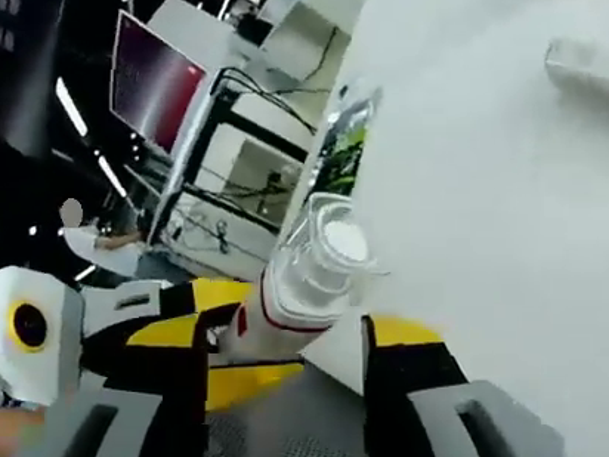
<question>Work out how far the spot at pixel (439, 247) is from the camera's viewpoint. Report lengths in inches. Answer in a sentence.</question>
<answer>The distance from the camera to the spot at pixel (439, 247) is 7.8 in.</answer>
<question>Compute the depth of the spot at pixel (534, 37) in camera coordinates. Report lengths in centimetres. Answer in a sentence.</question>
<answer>The depth of the spot at pixel (534, 37) is 15.8 cm.</answer>
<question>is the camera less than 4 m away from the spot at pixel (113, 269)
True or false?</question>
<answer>True</answer>
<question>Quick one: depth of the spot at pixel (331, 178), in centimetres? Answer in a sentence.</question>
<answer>The spot at pixel (331, 178) is at a depth of 37.4 cm.</answer>
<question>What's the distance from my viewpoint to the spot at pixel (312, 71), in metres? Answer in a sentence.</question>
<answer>In this image, the depth of the spot at pixel (312, 71) is roughly 3.408 m.</answer>
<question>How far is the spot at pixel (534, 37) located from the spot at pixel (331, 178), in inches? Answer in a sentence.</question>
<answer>A string stretched from the spot at pixel (534, 37) to the spot at pixel (331, 178) would measure 10.8 in.</answer>
